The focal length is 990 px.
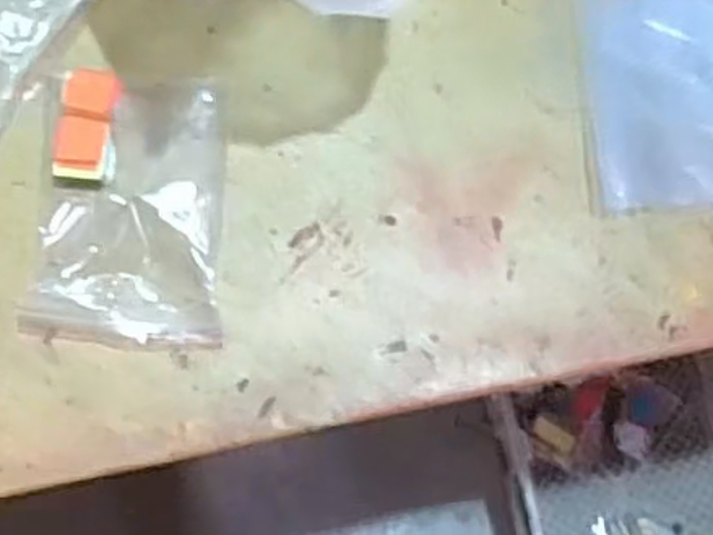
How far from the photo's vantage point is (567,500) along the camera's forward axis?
1325 mm

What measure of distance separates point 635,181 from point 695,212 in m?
0.043

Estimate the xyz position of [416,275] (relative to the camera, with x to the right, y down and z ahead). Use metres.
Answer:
(0.037, 0.006, 0.627)

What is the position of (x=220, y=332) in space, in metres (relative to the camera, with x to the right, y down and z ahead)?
(-0.084, 0.040, 0.601)

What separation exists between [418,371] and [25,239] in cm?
25.9

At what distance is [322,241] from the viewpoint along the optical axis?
0.628 metres

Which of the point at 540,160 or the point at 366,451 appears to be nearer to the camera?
the point at 540,160

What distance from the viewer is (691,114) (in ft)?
2.212

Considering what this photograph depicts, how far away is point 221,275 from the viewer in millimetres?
616

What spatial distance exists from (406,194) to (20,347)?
0.261 meters

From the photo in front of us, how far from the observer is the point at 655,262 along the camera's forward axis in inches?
25.15

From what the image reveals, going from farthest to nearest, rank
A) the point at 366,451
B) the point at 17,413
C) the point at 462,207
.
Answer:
the point at 366,451 → the point at 462,207 → the point at 17,413

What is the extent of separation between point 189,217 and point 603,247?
263mm

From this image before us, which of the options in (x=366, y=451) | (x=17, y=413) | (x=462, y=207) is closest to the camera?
(x=17, y=413)

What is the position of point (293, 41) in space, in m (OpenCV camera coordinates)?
(-0.042, -0.148, 0.663)

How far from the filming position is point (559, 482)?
1.331 m

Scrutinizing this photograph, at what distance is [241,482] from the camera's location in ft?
4.187

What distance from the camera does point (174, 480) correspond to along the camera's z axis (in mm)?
1291

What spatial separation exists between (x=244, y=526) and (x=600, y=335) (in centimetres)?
77.5

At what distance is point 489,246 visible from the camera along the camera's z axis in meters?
0.638

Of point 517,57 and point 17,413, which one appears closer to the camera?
point 17,413

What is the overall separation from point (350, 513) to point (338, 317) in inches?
29.21
